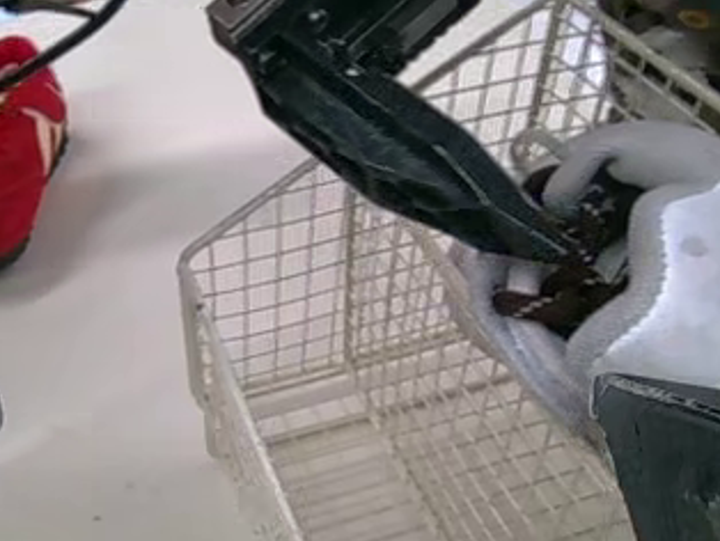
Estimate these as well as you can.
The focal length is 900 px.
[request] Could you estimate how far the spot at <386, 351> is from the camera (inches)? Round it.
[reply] I'd say 16 inches.
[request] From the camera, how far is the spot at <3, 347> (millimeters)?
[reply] About 426 millimeters from the camera.
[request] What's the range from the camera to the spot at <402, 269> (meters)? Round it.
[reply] Depth: 0.36 meters.
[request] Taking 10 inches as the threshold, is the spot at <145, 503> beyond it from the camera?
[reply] Yes
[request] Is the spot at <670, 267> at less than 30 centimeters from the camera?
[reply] Yes
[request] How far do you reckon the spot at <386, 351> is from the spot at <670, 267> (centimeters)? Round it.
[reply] It comes to 24 centimeters.
